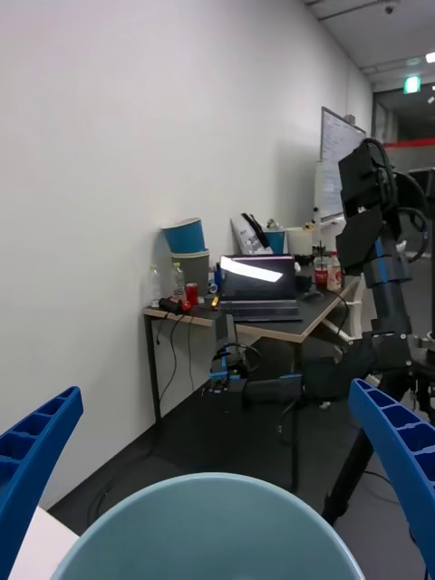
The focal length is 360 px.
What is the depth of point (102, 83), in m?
1.411
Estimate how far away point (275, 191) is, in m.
2.857
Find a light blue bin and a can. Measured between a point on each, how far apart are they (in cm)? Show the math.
Light blue bin: pixel (186, 236), depth ≈ 172.0 cm
Can: pixel (190, 291), depth ≈ 163.5 cm
Offset across the image ≈ 26.3 cm
Depth offset = 172.0 − 163.5 = 8.5 cm
Total distance = √(offset across the image² + depth offset²) = √(26.3² + 8.5²) = 27.6 cm
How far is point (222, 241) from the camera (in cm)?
227.7
